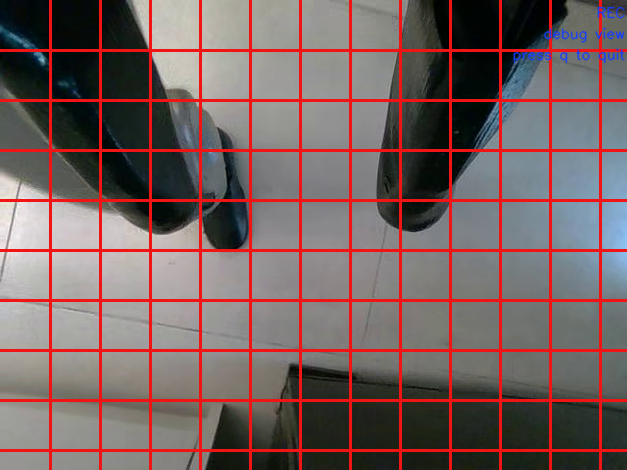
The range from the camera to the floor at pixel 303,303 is 63.2 cm.
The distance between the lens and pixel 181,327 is 61.6 cm.
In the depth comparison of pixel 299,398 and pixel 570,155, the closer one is pixel 299,398.
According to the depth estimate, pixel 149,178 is 7.9 cm from the camera.
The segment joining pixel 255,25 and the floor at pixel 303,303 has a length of 44.4 cm.
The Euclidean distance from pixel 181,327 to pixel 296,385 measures 20.1 cm.
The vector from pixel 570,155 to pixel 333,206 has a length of 42.4 cm.
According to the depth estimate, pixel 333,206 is 64.2 cm from the camera.
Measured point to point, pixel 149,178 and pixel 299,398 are 49.4 cm apart.
